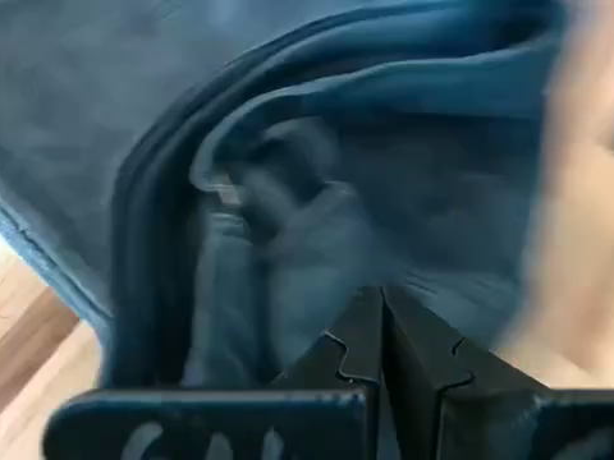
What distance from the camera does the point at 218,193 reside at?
0.535 ft

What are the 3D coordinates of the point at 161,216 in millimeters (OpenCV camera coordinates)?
(-54, -5, 162)

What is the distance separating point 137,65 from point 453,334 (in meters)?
0.172

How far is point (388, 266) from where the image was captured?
0.163 metres

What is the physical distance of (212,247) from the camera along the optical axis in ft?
0.510

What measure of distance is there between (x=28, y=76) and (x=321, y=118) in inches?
4.70

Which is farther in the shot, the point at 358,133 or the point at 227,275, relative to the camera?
the point at 358,133

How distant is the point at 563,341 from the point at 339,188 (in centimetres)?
11.8

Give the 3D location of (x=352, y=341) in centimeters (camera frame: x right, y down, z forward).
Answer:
(0.8, 2.0, 7.2)

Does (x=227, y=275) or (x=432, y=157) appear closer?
(x=227, y=275)

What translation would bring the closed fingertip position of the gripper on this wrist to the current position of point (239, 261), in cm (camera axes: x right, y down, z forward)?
(-4.5, -0.9, 4.8)

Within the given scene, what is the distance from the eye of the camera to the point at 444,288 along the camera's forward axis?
16.4 cm

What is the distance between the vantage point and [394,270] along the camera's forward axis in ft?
0.535

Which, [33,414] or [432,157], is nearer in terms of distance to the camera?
[33,414]

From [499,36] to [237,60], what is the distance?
0.112 meters

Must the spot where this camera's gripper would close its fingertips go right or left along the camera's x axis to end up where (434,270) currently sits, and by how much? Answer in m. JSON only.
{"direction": "right", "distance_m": 0.031}

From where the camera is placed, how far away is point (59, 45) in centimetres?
18.4

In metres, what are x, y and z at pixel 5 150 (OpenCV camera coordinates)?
(-0.113, -0.030, 0.167)

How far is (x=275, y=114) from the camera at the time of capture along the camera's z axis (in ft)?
0.561

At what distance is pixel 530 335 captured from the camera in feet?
0.547

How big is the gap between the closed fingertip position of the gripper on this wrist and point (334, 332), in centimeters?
3.5

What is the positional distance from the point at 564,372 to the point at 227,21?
21.5cm

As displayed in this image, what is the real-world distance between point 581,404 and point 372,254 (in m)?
0.130

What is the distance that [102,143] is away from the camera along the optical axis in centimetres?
17.1

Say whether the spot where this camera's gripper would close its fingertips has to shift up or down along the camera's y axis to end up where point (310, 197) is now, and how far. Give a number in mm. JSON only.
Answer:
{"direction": "up", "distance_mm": 33}
